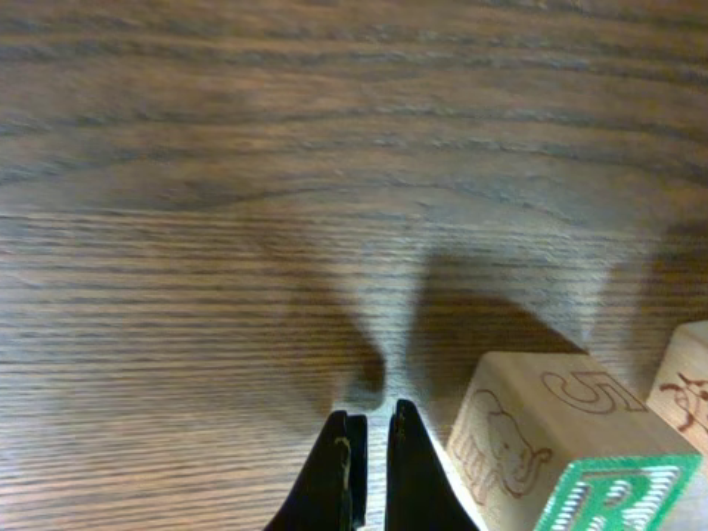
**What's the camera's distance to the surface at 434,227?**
87 mm.

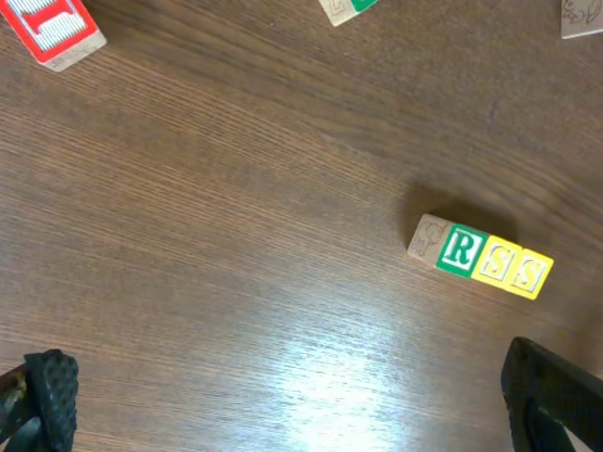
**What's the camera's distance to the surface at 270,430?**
285 mm.

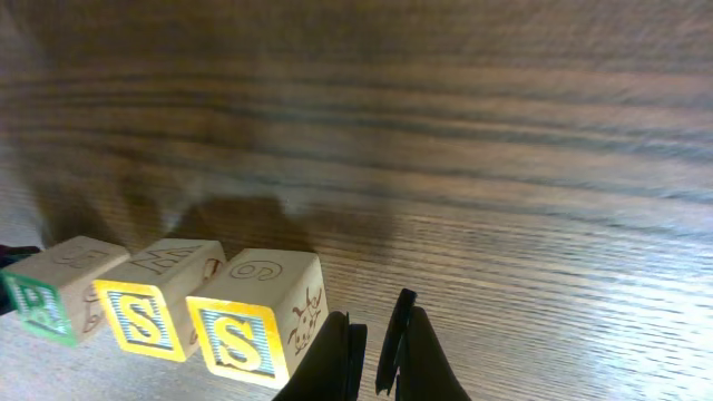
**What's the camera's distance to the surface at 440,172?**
100 mm.

